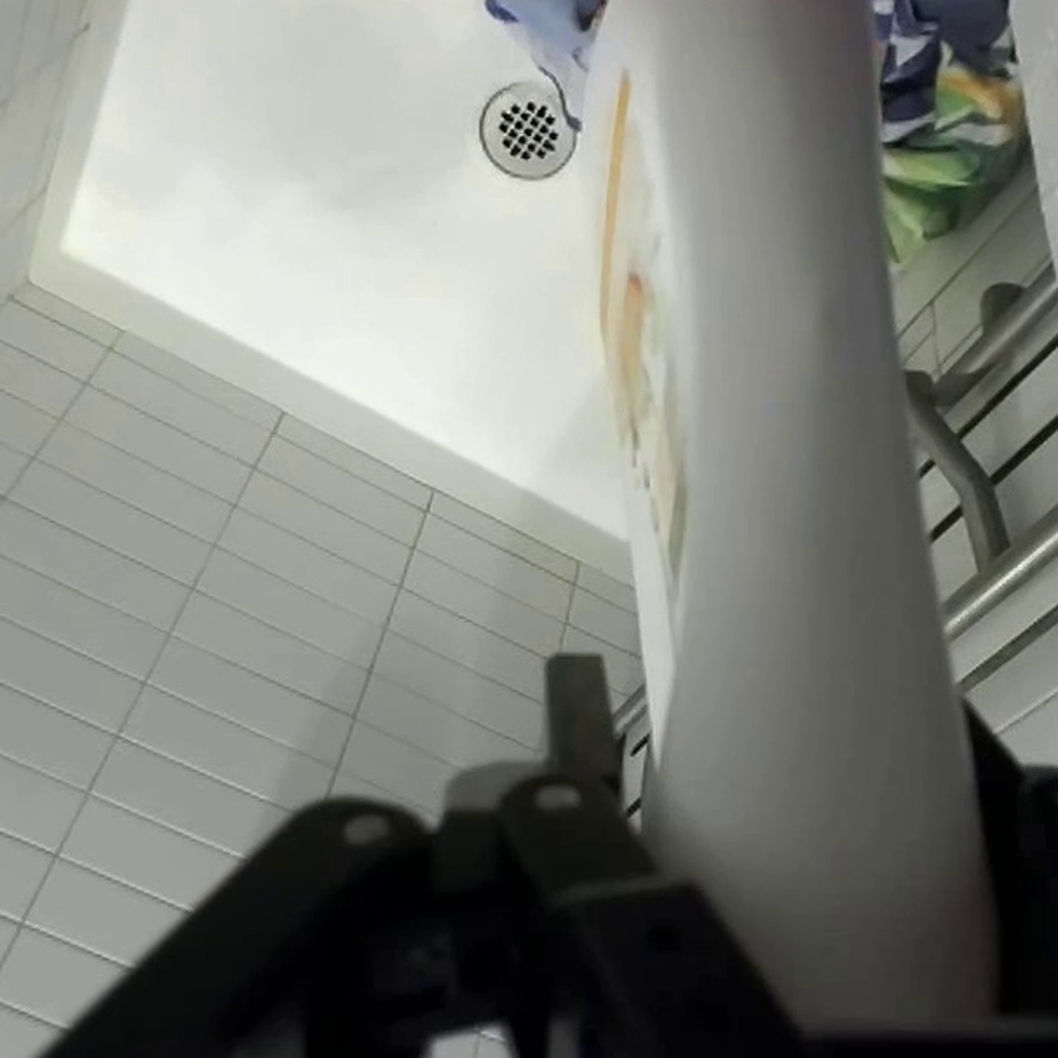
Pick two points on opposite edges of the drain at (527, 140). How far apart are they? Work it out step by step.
Actual size ~ 11.4 cm
Edge pixels: (507, 88), (543, 179)
Size in pixels = sqrt((543 - 507)**2 + (179 - 88)**2) = 98 px
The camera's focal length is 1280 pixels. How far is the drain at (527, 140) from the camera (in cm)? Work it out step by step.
Distance = focal length * actual size / size in pixels = 1280 * 11.4 / 98 = 148.9 cm
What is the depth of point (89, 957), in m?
1.20
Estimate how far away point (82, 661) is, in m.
1.40
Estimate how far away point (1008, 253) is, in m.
1.29
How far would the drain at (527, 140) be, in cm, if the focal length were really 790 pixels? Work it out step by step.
Distance = focal length * actual size / size in pixels = 790 * 11.4 / 98 = 91.9 cm
